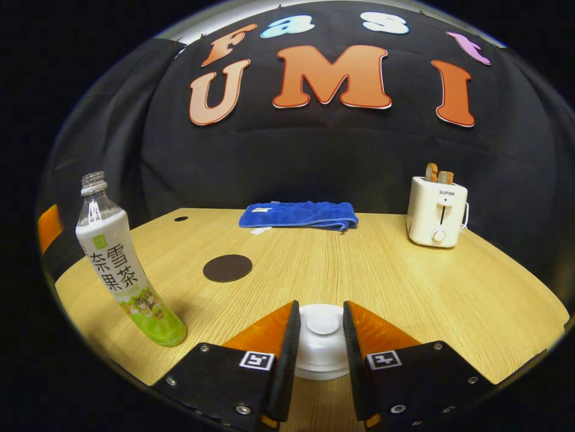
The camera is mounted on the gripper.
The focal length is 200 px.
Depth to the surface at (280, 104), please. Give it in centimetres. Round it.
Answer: Approximately 54 cm
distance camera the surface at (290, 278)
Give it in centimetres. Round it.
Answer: Approximately 29 cm
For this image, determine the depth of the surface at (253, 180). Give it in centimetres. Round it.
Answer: Approximately 69 cm
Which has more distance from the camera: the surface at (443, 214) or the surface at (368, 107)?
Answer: The surface at (368, 107)
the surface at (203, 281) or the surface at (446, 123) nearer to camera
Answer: The surface at (203, 281)
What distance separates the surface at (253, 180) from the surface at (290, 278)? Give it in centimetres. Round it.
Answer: Approximately 50 cm
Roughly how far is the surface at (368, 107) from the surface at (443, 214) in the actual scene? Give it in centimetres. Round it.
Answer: Approximately 43 cm
